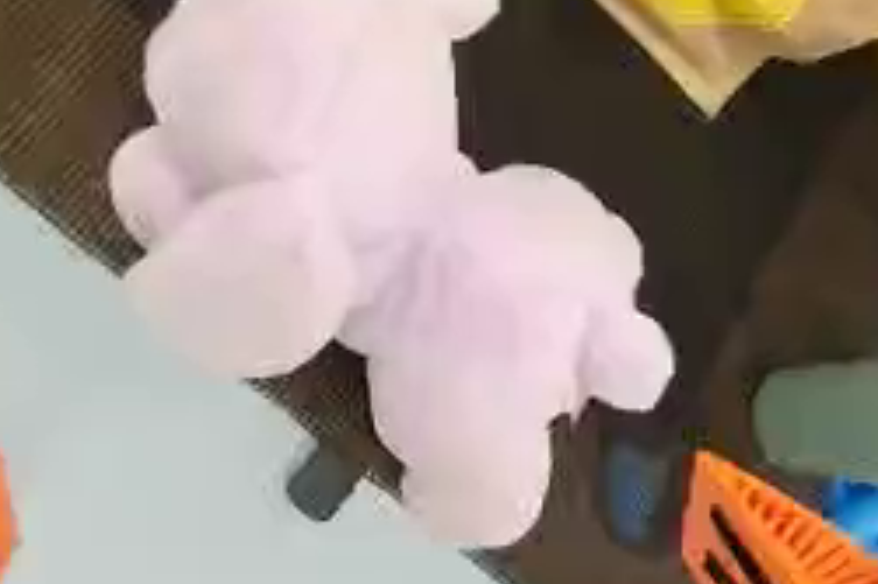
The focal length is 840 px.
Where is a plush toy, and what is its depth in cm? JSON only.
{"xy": [309, 96], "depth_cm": 27.4}
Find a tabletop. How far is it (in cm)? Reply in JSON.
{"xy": [36, 5], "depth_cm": 41.9}
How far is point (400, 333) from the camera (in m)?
0.36
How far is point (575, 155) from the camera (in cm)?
52.1
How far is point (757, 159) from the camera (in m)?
0.57
